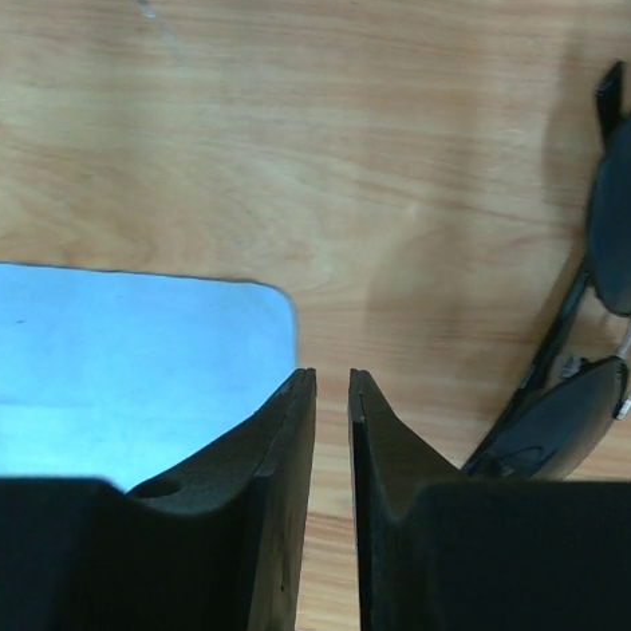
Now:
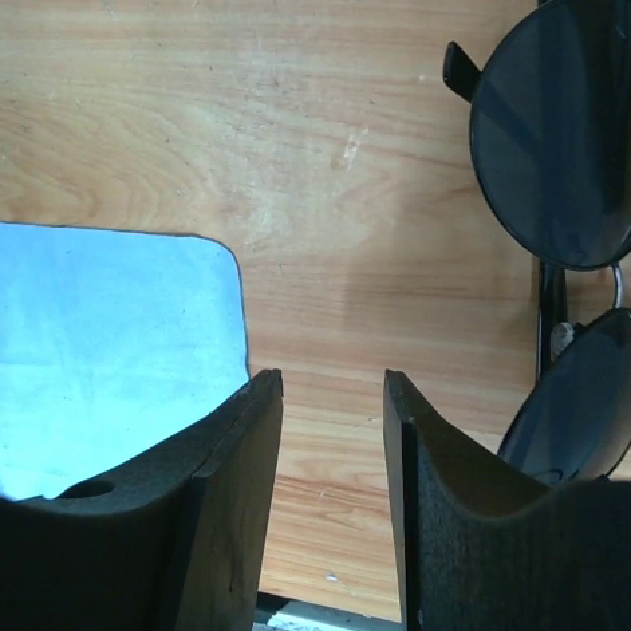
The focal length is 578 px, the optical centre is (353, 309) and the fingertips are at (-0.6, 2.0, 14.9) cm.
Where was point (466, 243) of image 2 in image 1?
[518, 290]
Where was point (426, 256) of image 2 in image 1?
[480, 302]
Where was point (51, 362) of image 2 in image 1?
[91, 404]
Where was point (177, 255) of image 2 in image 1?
[233, 300]
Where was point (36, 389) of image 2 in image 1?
[72, 431]
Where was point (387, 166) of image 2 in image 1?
[450, 218]
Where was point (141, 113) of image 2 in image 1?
[205, 164]
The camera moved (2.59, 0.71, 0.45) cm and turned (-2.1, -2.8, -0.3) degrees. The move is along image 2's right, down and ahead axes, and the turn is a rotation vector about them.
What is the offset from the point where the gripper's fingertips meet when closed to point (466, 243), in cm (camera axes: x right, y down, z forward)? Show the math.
Same point in image 1: (518, 290)
Lens distortion: small
Corrected for the turn = (518, 290) rotated by (2.1, 2.8, 0.3) degrees = (550, 269)
Shift in x = 550 - 466 = 84 px
Pixels from centre = 550 - 353 = 197 px
Depth = (focal length × move right - pixels from centre × move ahead) / shift = (578 × 2.59 - 197 × 0.45) / 84 = (1497.02 - 88.65) / 84 = 1408.37 / 84 = 16.8 cm
Right of the camera = (x - centre x) × depth / focal length = (466 - 353) × 16.8 / 578 = 3.3 cm
Down from the camera = (y - centre y) × depth / focal length = (243 - 309) × 16.8 / 578 = -1.9 cm
Offset = (right, down, depth) - fingertips = (3.3, -1.9, 16.8) - (-0.6, 2.0, 14.9) = (3.9, -3.9, 1.9) cm
Would the fingertips close on that exact spot? no
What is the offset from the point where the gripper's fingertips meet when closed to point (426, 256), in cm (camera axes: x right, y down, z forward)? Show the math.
Same point in image 1: (480, 302)
Lens distortion: small
Corrected for the turn = (480, 302) rotated by (2.1, 2.8, 0.3) degrees = (510, 281)
Shift in x = 510 - 426 = 84 px
Pixels from centre = 510 - 353 = 157 px
Depth = (focal length × move right - pixels from centre × move ahead) / shift = (578 × 2.59 - 157 × 0.45) / 84 = (1497.02 - 70.65) / 84 = 1426.37 / 84 = 17.0 cm
Right of the camera = (x - centre x) × depth / focal length = (426 - 353) × 17.0 / 578 = 2.1 cm
Down from the camera = (y - centre y) × depth / focal length = (256 - 309) × 17.0 / 578 = -1.6 cm
Offset = (right, down, depth) - fingertips = (2.1, -1.6, 17.0) - (-0.6, 2.0, 14.9) = (2.7, -3.6, 2.1) cm
Would the fingertips close on that exact spot? no
